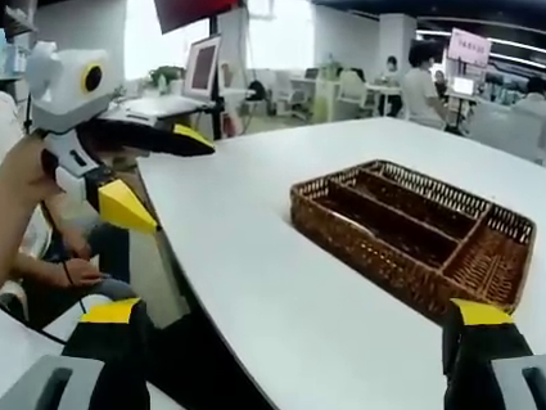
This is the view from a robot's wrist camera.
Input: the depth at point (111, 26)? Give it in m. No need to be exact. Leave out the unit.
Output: 3.0
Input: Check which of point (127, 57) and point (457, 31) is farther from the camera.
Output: point (127, 57)
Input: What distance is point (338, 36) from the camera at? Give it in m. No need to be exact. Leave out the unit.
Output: 4.7
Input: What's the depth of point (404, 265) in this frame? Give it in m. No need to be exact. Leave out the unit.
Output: 0.3
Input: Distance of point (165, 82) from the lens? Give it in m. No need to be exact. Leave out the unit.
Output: 2.1
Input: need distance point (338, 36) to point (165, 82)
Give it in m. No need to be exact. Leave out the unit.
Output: 4.2
